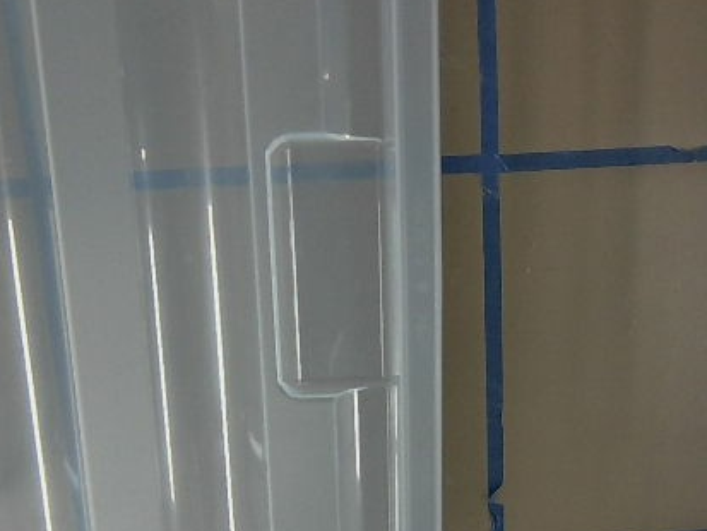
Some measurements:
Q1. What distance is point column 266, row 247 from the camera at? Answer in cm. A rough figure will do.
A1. 45

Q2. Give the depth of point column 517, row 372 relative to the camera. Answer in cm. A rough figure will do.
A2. 46

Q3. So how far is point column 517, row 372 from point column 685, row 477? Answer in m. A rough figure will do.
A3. 0.13

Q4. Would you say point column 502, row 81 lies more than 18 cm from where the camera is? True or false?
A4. True.

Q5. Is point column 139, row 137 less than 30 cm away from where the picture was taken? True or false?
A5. False.

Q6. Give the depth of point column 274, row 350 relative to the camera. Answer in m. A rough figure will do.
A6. 0.46

